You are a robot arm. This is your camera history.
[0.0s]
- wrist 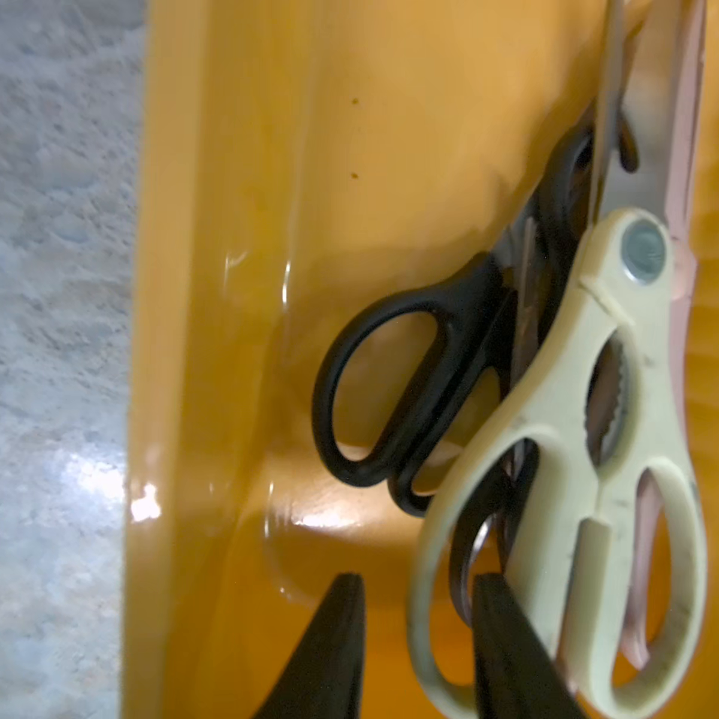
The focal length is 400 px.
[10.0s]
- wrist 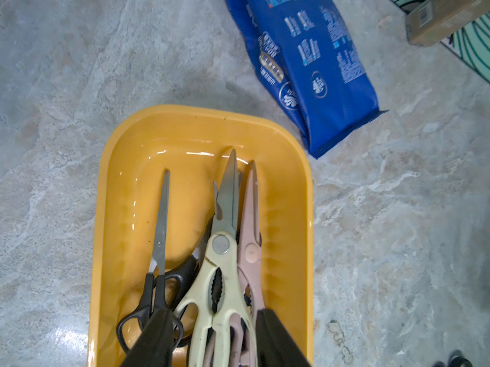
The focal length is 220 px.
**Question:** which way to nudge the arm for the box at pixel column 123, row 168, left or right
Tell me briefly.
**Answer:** Left, as far as I can tell.

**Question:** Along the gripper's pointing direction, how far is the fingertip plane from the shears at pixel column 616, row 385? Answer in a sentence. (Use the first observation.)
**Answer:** The shears at pixel column 616, row 385 are 2.7 cm ahead.

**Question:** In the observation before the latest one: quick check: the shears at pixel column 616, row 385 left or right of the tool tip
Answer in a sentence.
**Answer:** Pretty sure it's right.

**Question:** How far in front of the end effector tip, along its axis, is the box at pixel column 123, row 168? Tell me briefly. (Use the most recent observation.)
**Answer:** About 10.4 cm, forward only.

